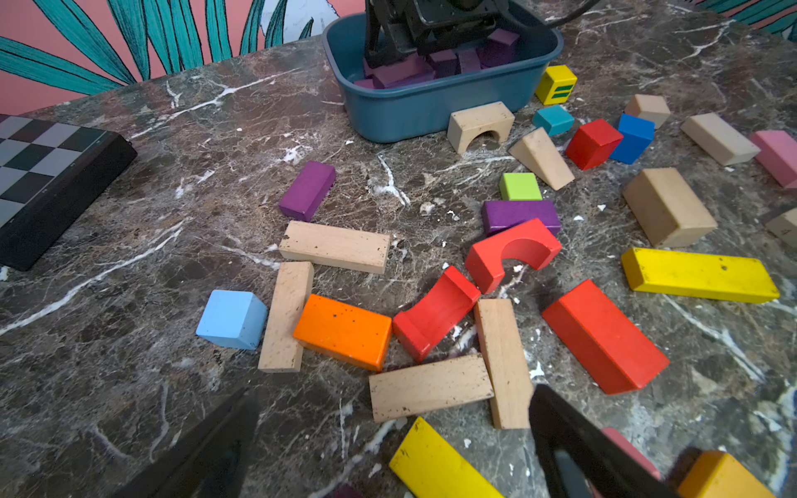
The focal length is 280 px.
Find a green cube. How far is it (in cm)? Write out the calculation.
Location: (519, 185)
Opposite edges: (499, 187), (538, 186)
Apparent size = sqrt((538 - 499)^2 + (187 - 186)^2) = 39 px
Actual size: about 3.4 cm
Distance from the camera = focal length * actual size / apparent size = 280 * 3.4 / 39 = 24.4 cm
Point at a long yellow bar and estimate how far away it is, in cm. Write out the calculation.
Location: (668, 272)
Opposite edges: (698, 297), (702, 253)
Apparent size = sqrt((702 - 698)^2 + (297 - 253)^2) = 44 px
Actual size: about 3.3 cm
Distance from the camera = focal length * actual size / apparent size = 280 * 3.3 / 44 = 21.0 cm
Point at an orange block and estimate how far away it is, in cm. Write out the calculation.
Location: (341, 330)
Opposite edges: (299, 319), (387, 346)
Apparent size = sqrt((387 - 299)^2 + (346 - 319)^2) = 92 px
Actual size: about 6.0 cm
Distance from the camera = focal length * actual size / apparent size = 280 * 6.0 / 92 = 18.3 cm
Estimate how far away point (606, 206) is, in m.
0.261
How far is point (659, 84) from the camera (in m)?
0.358
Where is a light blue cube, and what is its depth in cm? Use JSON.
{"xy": [233, 317], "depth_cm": 18.5}
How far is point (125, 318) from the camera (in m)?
0.217
